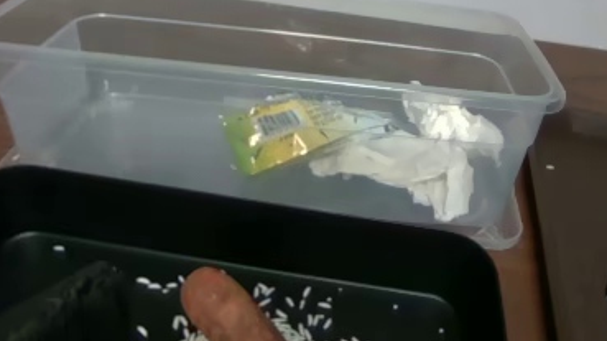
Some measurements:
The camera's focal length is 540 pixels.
**Question:** if the hand moves 0.2 meters straight ahead, does it still fall short of the black tray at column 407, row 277
**Answer:** No.

**Question:** how much do we shift the wrist sideways to center the fingers on the black tray
**Answer:** Right 0.023 meters.

